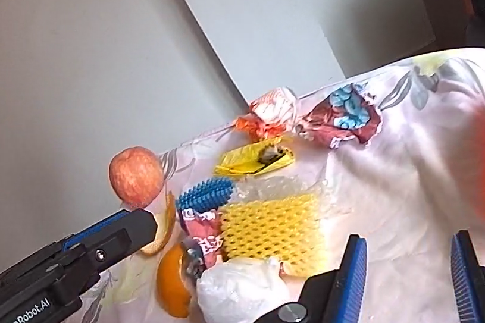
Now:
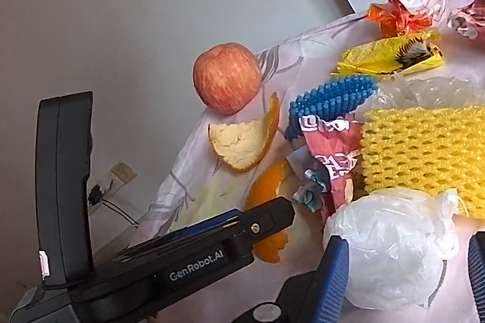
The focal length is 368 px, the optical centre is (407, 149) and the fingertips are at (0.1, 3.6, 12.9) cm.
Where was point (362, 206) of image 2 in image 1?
[216, 269]
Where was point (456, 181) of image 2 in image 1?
[285, 251]
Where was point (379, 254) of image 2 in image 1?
[227, 299]
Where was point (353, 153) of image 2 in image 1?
[220, 236]
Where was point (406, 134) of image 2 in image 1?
[249, 220]
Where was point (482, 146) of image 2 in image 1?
[298, 225]
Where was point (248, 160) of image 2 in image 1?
[155, 246]
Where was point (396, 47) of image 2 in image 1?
[256, 152]
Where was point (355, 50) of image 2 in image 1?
[229, 154]
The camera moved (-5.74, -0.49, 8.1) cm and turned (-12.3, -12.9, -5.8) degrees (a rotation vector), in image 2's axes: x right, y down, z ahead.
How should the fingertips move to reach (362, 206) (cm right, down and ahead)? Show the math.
In image 1: (216, 269)
Lens distortion: too large to triangulate
Depth by eye ≈ 15.4 cm
Right of the camera = (x − centre x) × depth ÷ focal length = (362 − 407) × 15.4 ÷ 368 = -1.9 cm
Down from the camera = (y − centre y) × depth ÷ focal length = (206 − 149) × 15.4 ÷ 368 = 2.4 cm
From the fingertips = (right, down, depth) − fingertips = (-1.9, 2.4, 15.4) − (0.1, 3.6, 12.9) = (-2.0, -1.2, 2.5) cm
Would the fingertips close on that exact spot? no
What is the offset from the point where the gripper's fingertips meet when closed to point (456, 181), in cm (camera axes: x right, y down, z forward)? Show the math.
In image 1: (285, 251)
Lens distortion: too large to triangulate
Depth by eye ≈ 18.3 cm
Right of the camera = (x − centre x) × depth ÷ focal length = (456 − 407) × 18.3 ÷ 368 = 2.4 cm
Down from the camera = (y − centre y) × depth ÷ focal length = (181 − 149) × 18.3 ÷ 368 = 1.6 cm
From the fingertips = (right, down, depth) − fingertips = (2.4, 1.6, 18.3) − (0.1, 3.6, 12.9) = (2.3, -2.0, 5.4) cm
Would the fingertips close on that exact spot? no
